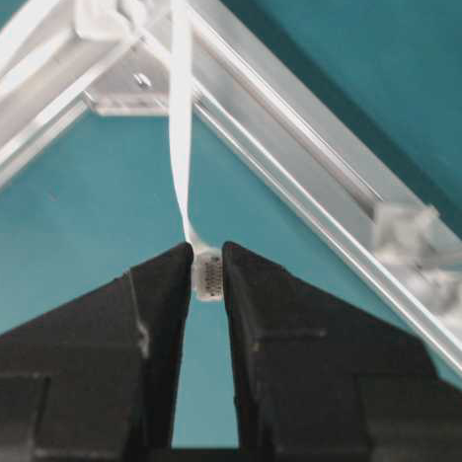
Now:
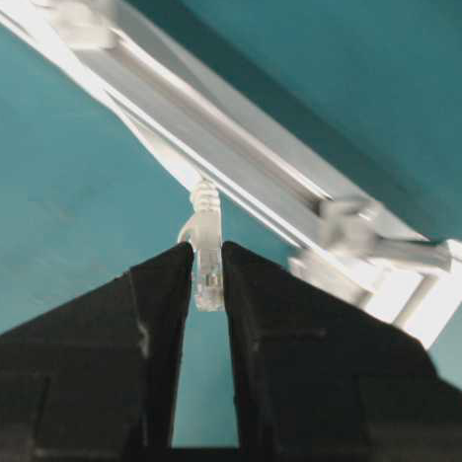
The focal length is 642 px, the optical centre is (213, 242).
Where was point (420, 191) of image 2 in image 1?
out of view
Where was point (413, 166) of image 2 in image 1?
out of view
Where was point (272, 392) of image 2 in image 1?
on the gripper
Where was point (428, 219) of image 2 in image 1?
out of view
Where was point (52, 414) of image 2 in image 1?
on the gripper
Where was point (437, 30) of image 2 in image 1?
out of view
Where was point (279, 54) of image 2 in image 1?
out of view
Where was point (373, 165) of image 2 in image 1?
out of view
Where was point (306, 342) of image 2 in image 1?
on the gripper
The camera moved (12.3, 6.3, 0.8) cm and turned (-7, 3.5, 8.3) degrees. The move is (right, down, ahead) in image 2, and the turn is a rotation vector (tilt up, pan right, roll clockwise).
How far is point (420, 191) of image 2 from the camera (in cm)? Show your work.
In image 1: out of view, so can't triangulate
Depth by eye ≈ 27.5 cm
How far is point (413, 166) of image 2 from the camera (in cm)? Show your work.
In image 1: out of view, so can't triangulate
Depth by eye ≈ 27.4 cm
